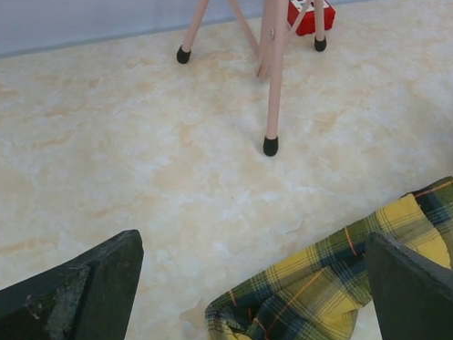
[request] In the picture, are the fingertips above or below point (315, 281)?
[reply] In the picture, the fingertips are above point (315, 281).
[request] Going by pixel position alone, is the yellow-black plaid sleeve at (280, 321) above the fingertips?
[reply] No.
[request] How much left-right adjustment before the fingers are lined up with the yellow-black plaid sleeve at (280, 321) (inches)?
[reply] About 1.1 inches right, I think.
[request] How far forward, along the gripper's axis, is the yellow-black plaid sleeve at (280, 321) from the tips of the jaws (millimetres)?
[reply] I'd say 65 millimetres.
